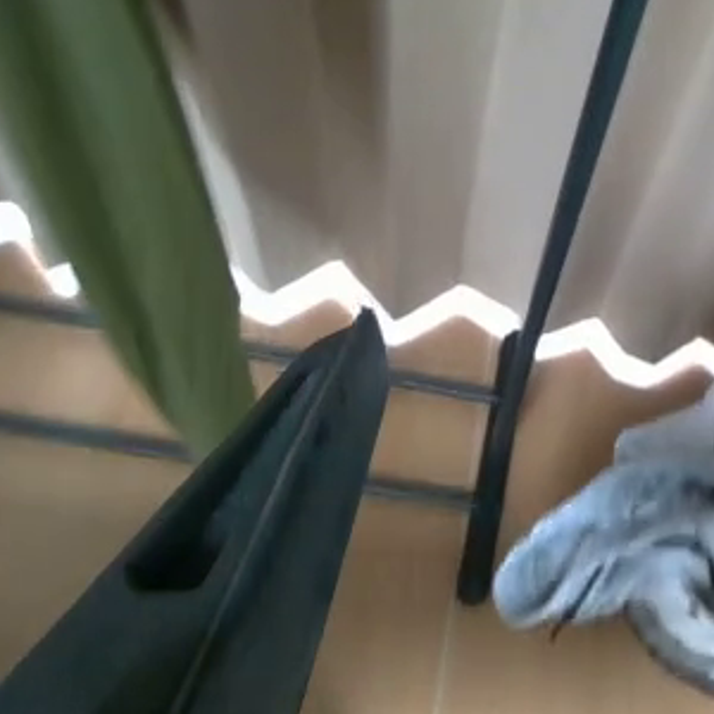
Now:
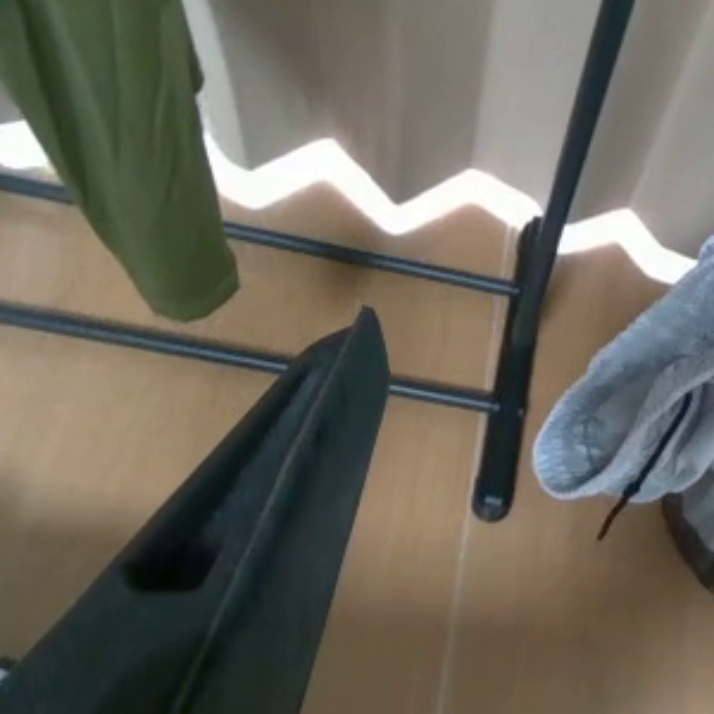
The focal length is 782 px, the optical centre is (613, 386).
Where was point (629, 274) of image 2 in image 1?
[597, 378]
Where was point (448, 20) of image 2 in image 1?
[436, 187]
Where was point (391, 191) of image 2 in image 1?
[390, 307]
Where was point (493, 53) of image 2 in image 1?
[474, 209]
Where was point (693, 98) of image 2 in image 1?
[645, 241]
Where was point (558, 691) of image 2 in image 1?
out of view
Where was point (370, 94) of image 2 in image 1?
[370, 236]
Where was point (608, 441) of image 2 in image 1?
[546, 585]
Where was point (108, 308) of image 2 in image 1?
[150, 423]
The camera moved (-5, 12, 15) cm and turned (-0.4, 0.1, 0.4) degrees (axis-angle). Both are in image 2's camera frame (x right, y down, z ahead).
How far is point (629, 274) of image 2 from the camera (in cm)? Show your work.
In image 1: (597, 378)
Lens distortion: small
Corrected for the turn = (597, 378) rotated by (0.4, -0.1, -0.4) degrees = (596, 373)
Parallax in y = 373 - 274 = 99 px
Pixels from centre = 373 - 386 = -13 px
Depth = (focal length * move down - pixels from centre * move ahead) / parallax = (782 * 12 - (-13) * 15) / 99 = (9384 - (-195)) / 99 = 9579 / 99 = 96.8 cm
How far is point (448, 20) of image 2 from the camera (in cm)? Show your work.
In image 1: (436, 187)
Lens distortion: small
Corrected for the turn = (436, 187) rotated by (0.4, -0.1, -0.4) degrees = (433, 182)
Parallax in y = 182 - 20 = 162 px
Pixels from centre = 182 - 386 = -204 px
Depth = (focal length * move down - pixels from centre * move ahead) / parallax = (782 * 12 - (-204) * 15) / 162 = (9384 - (-3060)) / 162 = 12444 / 162 = 76.8 cm
